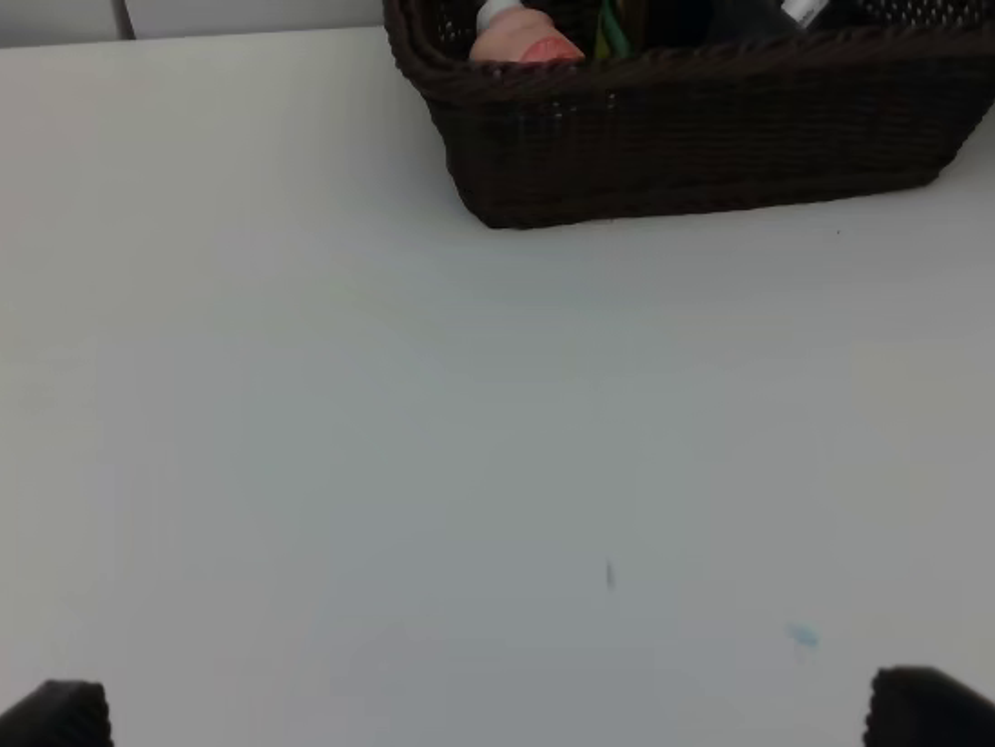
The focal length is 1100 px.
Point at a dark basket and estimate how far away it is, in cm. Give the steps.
Location: (698, 127)
Endpoints: (430, 114), (983, 114)
Apparent size = 983 - 430 = 553 px
True size: about 23.7 cm
Distance from the camera = focal length * true size / apparent size = 1100 * 23.7 / 553 = 47.1 cm
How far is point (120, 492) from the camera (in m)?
0.429
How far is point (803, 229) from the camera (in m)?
0.523
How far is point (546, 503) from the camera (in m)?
0.426
